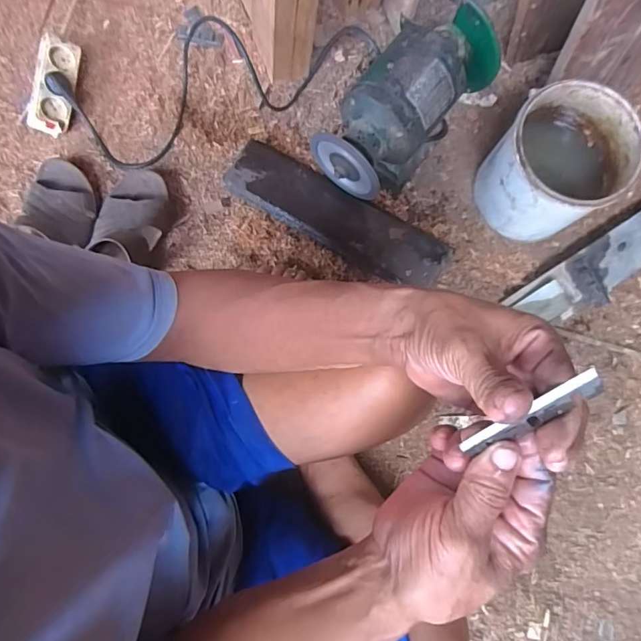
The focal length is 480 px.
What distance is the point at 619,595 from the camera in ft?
2.31

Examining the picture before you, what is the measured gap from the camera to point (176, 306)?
40.8cm

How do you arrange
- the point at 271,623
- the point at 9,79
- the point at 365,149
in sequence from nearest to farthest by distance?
the point at 271,623 < the point at 365,149 < the point at 9,79

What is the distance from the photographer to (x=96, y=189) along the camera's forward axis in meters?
0.84

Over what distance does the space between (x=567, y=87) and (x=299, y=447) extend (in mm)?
602

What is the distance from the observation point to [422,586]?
0.26 metres

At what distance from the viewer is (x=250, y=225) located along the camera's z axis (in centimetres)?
79.0

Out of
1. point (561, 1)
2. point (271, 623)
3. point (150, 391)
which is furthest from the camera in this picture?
point (561, 1)

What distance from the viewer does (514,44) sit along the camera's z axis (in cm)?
81.5

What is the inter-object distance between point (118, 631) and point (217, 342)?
20.7cm

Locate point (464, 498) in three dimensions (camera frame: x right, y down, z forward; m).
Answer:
(0.081, 0.101, 0.268)

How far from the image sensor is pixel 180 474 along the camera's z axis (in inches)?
18.52

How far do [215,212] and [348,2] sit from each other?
0.45 meters

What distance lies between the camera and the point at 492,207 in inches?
29.56

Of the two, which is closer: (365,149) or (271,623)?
(271,623)

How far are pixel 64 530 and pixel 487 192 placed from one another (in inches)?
27.59

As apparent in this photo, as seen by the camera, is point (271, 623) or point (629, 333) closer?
point (271, 623)

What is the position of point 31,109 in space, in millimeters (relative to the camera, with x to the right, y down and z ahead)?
(-490, -359, 820)

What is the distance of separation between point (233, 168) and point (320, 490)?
51.3 centimetres

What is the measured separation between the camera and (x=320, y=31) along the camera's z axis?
85.1cm

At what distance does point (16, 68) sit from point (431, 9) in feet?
2.54

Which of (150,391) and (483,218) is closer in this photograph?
(150,391)

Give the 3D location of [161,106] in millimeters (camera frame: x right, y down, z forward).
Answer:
(-283, -382, 854)
